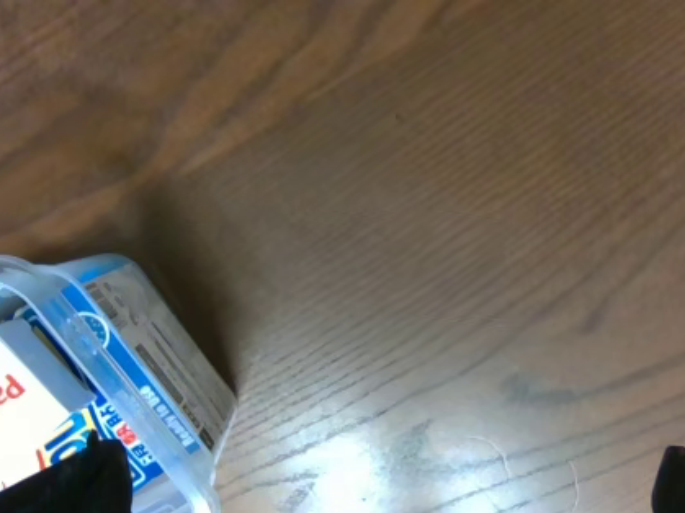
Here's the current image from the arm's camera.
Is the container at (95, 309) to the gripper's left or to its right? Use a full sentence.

From the hand's current position, the container is to the left.

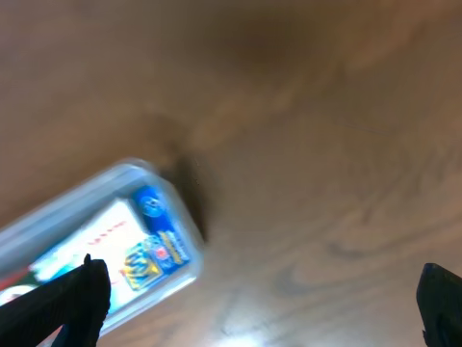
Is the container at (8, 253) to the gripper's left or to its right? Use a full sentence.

From the hand's current position, the container is to the left.

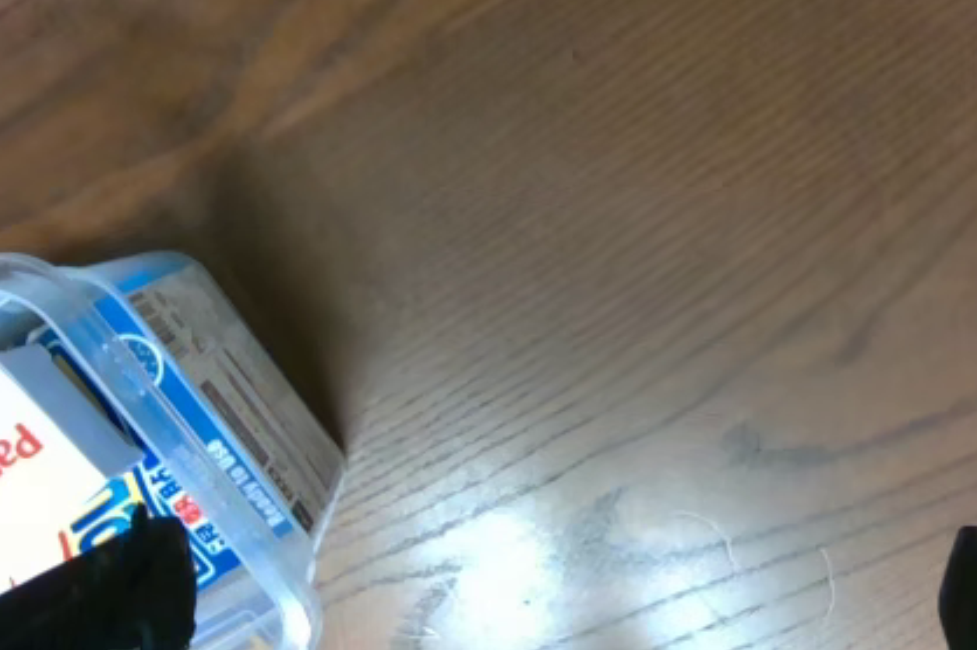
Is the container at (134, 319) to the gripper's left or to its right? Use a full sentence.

From the hand's current position, the container is to the left.

